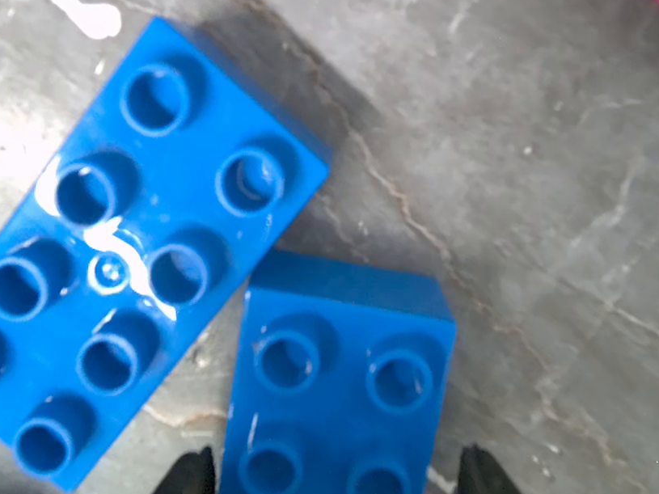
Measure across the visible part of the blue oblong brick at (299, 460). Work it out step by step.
Actual span ≈ 3.1 cm
Edges: (224, 450), (426, 479)
Span in pixels = √((426 − 224)² + (479 − 450)²) = 204 px
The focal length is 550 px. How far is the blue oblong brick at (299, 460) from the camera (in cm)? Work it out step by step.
Distance = focal length × actual span ÷ span in pixels = 550 × 3.1 ÷ 204 = 8.4 cm
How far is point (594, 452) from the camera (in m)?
0.102
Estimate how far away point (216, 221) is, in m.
0.077
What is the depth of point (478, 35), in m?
0.092
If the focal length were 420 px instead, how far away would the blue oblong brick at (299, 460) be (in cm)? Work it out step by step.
Distance = focal length × actual span ÷ span in pixels = 420 × 3.1 ÷ 204 = 6.4 cm
